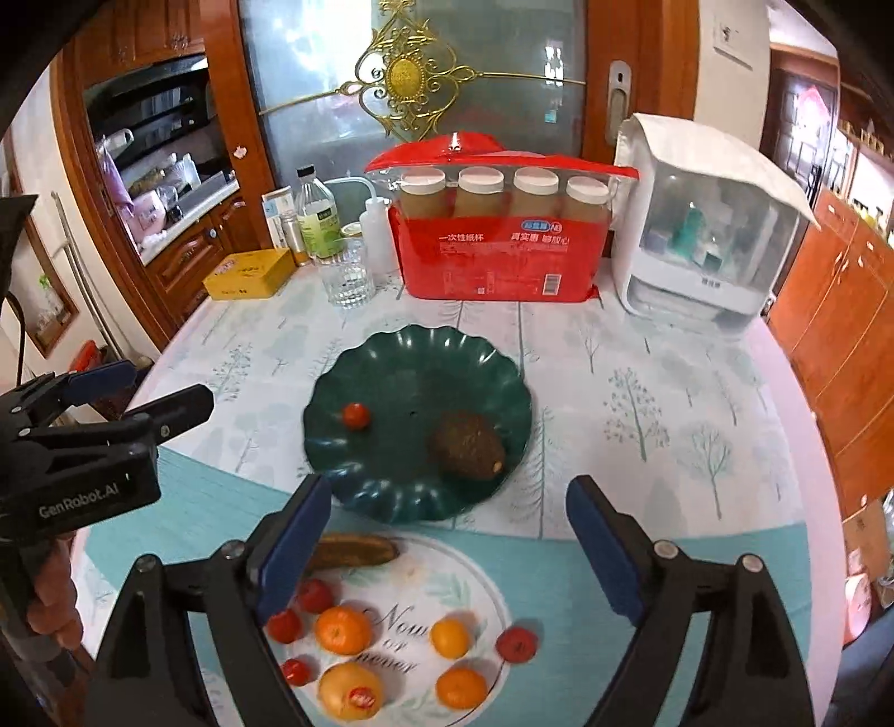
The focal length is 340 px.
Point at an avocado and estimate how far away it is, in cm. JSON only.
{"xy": [468, 445], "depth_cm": 28.4}
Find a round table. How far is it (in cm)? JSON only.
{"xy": [699, 392], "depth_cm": 36.3}
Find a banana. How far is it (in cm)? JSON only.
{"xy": [352, 551], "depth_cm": 25.4}
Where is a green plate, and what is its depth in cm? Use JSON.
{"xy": [391, 364], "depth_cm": 40.7}
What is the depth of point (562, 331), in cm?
44.2
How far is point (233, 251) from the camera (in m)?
1.393
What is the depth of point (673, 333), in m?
0.433
